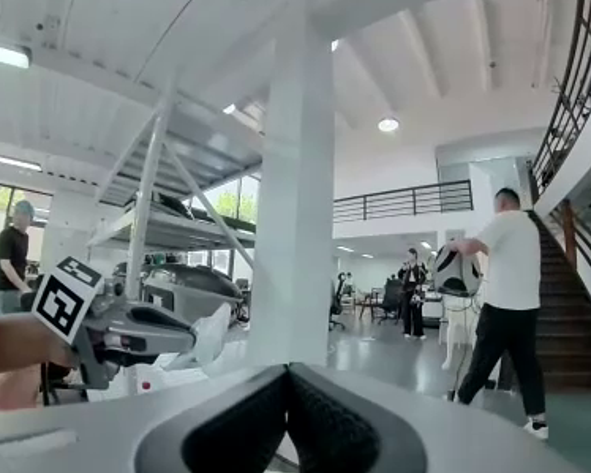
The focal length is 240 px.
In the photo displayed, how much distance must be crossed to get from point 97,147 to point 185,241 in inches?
121.86

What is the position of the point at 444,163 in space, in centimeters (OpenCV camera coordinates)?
(467.0, -232.3, 668.3)

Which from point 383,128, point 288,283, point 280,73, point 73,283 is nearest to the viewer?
point 73,283

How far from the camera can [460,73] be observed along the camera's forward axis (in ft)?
15.659

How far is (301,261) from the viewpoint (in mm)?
855

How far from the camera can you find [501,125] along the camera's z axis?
4.882 m

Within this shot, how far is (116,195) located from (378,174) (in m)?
6.787

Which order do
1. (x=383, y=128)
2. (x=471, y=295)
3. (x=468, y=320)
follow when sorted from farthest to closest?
(x=383, y=128), (x=468, y=320), (x=471, y=295)

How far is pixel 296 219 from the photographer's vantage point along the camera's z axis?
85.5 cm

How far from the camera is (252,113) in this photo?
15.985 ft

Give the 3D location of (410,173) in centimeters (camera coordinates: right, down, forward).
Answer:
(329.3, -184.7, 643.5)

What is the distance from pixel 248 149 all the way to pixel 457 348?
3.810m

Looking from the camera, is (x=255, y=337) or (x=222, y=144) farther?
(x=222, y=144)

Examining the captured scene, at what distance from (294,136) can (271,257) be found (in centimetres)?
48.9

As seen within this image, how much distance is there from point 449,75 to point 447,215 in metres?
3.677

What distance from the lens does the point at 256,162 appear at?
4.237 ft

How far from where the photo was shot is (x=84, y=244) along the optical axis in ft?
12.915

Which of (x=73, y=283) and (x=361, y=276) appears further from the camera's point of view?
(x=361, y=276)

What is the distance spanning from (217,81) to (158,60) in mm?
605

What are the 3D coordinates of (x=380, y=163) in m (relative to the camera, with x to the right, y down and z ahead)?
(2.575, -2.238, 6.963)

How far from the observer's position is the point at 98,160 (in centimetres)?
301.6

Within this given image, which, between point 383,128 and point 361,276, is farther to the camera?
point 361,276

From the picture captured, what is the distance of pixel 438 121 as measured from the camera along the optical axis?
235.18 inches
